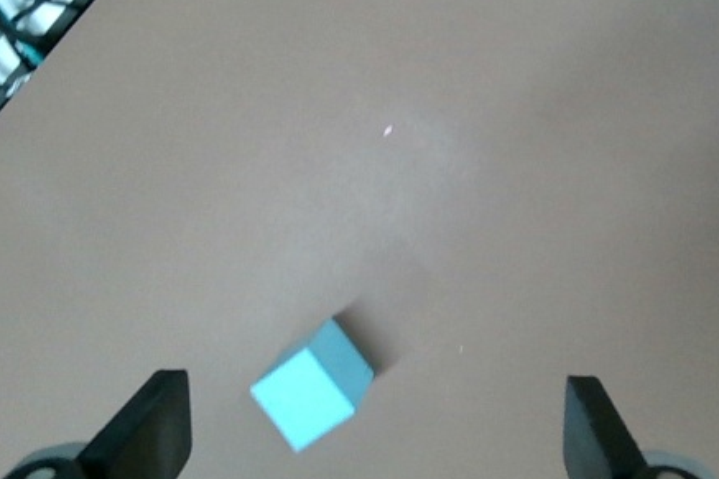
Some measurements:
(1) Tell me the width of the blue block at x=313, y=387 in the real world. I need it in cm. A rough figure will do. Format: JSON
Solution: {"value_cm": 8}
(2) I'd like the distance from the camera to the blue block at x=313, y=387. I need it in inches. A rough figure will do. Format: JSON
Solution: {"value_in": 18}
